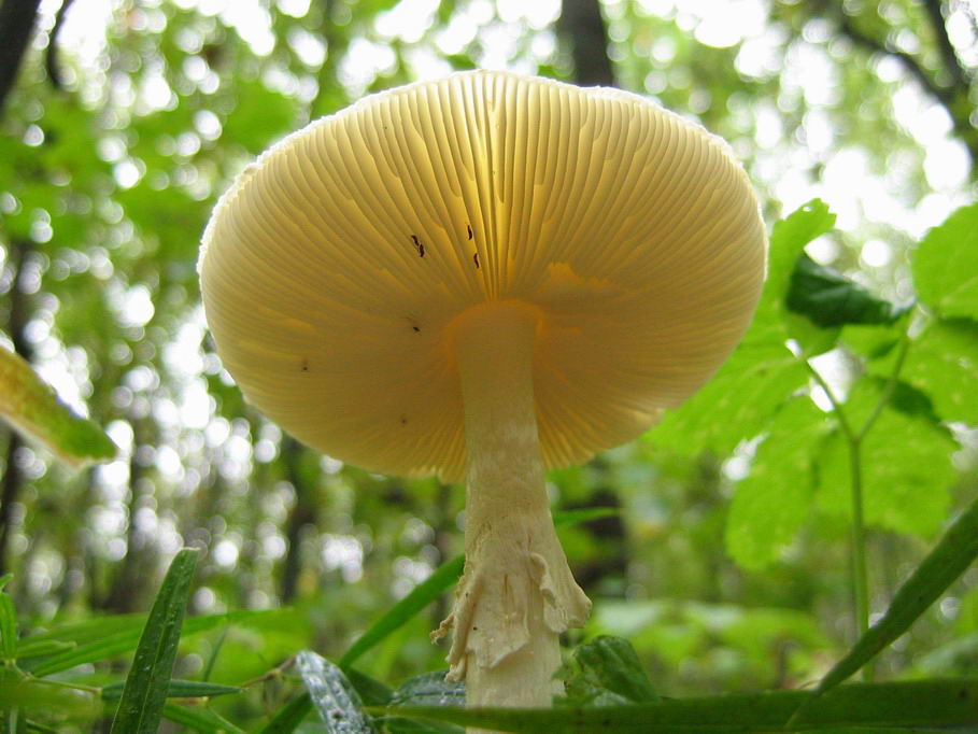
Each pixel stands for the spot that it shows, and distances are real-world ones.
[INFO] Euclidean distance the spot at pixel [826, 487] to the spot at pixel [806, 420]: 20 mm
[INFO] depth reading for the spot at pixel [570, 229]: 155 mm
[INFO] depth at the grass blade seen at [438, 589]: 160 mm
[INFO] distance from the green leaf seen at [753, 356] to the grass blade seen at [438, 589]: 82 mm
